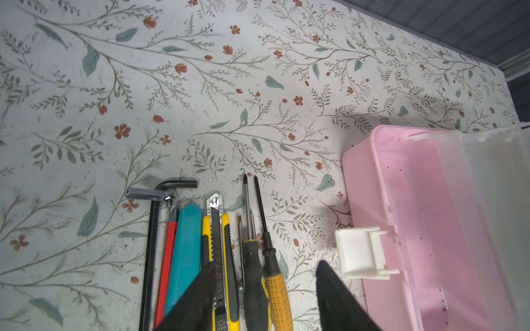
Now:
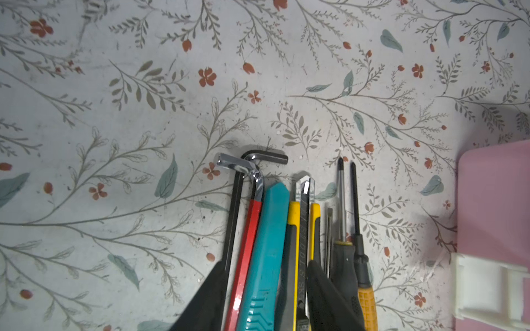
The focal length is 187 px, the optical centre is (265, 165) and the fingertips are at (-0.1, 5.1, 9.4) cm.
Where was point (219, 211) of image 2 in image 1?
[140, 237]
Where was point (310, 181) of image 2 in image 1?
[218, 197]
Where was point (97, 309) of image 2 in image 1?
out of view
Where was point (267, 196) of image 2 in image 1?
[180, 216]
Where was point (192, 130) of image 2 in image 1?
[111, 175]
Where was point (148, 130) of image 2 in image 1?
[69, 181]
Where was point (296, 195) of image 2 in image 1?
[207, 210]
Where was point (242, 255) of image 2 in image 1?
[162, 271]
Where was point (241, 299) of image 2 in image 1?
[162, 311]
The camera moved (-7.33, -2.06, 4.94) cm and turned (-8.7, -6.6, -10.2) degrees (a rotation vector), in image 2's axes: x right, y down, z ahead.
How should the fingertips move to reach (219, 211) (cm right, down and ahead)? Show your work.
Same point in image 1: (140, 237)
Lens distortion: small
With the camera's turn undone = (140, 237) rotated by (8.7, 6.6, 10.2) degrees = (166, 184)
Shift in x = 166 - 219 = -53 px
Pixels from centre = 166 - 265 = -99 px
Depth = (focal length × move right - pixels from centre × move ahead) / shift = (187 × (-7.33) - (-99) × 4.94) / (-53) = (-1370.71 - (-489.06)) / (-53) = -881.65 / (-53) = 16.6 cm
Right of the camera ≈ -4.0 cm
Down from the camera ≈ 3.8 cm
From the fingertips = (right, down, depth) - fingertips = (-4.0, 3.8, 16.6) - (-0.1, 5.1, 9.4) = (-3.9, -1.3, 7.2) cm
Between the fingers? no
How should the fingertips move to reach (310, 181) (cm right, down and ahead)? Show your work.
Same point in image 1: (218, 197)
Lens distortion: small
With the camera's turn undone = (218, 197) rotated by (8.7, 6.6, 10.2) degrees = (238, 161)
Shift in x = 238 - 310 = -72 px
Pixels from centre = 238 - 265 = -27 px
Depth = (focal length × move right - pixels from centre × move ahead) / shift = (187 × (-7.33) - (-27) × 4.94) / (-72) = (-1370.71 - (-133.38)) / (-72) = -1237.33 / (-72) = 17.2 cm
Right of the camera = (x - centre x) × depth / focal length = (310 - 265) × 17.2 / 187 = 4.1 cm
Down from the camera = (y - centre y) × depth / focal length = (181 - 165) × 17.2 / 187 = 1.5 cm
From the fingertips = (right, down, depth) - fingertips = (4.1, 1.5, 17.2) - (-0.1, 5.1, 9.4) = (4.2, -3.6, 7.8) cm
Between the fingers? no
